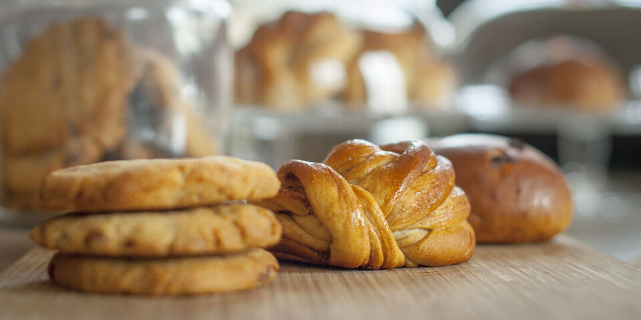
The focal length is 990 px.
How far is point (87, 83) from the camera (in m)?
0.495
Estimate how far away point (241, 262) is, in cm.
34.8
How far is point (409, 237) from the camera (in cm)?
39.5
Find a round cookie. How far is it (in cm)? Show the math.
Position in the image: (161, 232)
Endpoints: (31, 236), (279, 228)
Size in the image = sqrt((279 - 31)**2 + (236 - 228)**2) = 248 px
True size ~ 8.5 cm
Depth = focal length * true size / size in the image = 990 * 8.5 / 248 = 33.9 cm
